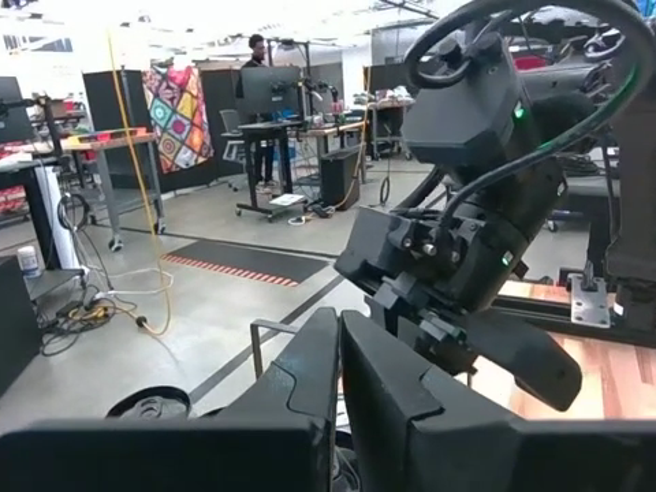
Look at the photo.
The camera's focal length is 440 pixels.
Between the spot at pixel (208, 181) and the spot at pixel (142, 447), the one that comes first in depth is the spot at pixel (142, 447).
The spot at pixel (116, 332) has a depth from the camera of two hundred fifty-four centimetres.
From the lens, the spot at pixel (159, 338) is about two hundred forty-six centimetres away.
Judging by eye, the spot at pixel (320, 194) is four hundred ninety-one centimetres from the camera.
Relative to the camera, the spot at pixel (52, 25) sits at a depth of four hundred seventy-seven centimetres.
In camera coordinates, the spot at pixel (397, 324) has a depth of thirty-one centimetres.
A straight line from the spot at pixel (320, 194) to the spot at pixel (52, 25) would be three hundred fifty-nine centimetres long.
The actual distance between the spot at pixel (116, 332) and the spot at pixel (142, 447) is close to two hundred eighty-four centimetres.
